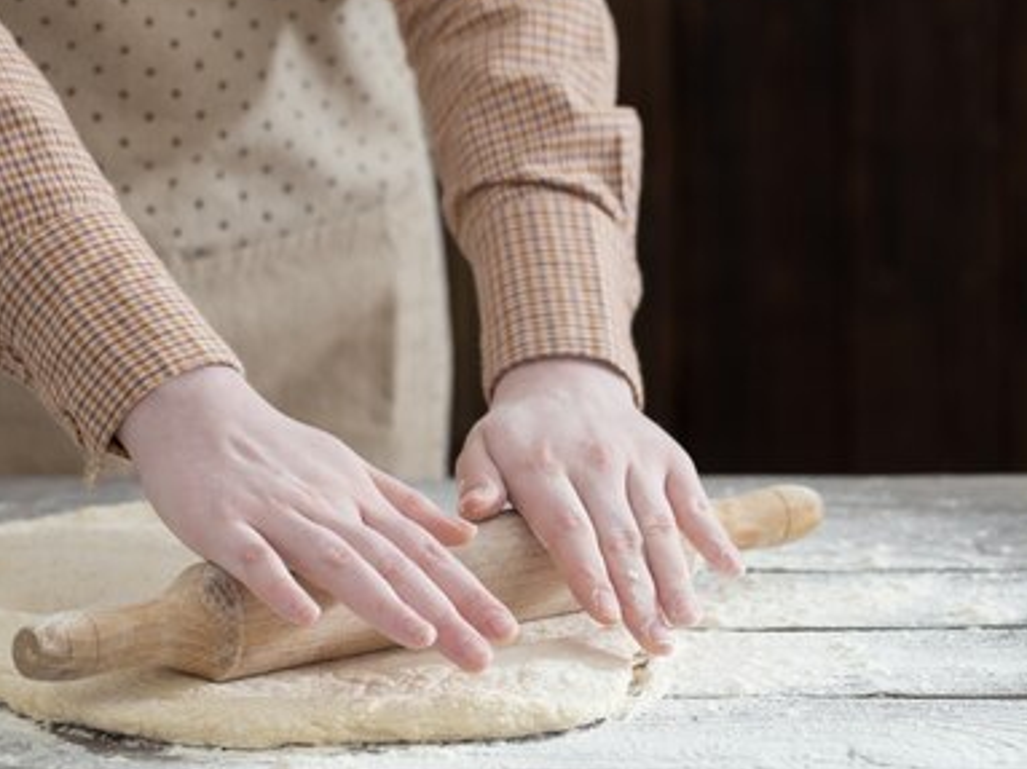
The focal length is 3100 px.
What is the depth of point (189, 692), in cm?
140.5
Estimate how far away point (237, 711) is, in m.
1.386
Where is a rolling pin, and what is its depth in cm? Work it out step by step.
Location: (261, 639)
Edge pixels: (20, 663), (816, 510)
Size in pixels = sqrt((816 - 20)^2 + (663 - 510)^2) = 811 px
Real size ≈ 36.9 cm
Distance from the camera = focal length * real size / size in pixels = 3100 * 36.9 / 811 = 141.0 cm
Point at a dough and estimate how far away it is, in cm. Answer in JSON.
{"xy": [256, 708], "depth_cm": 138.9}
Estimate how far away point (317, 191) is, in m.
1.991
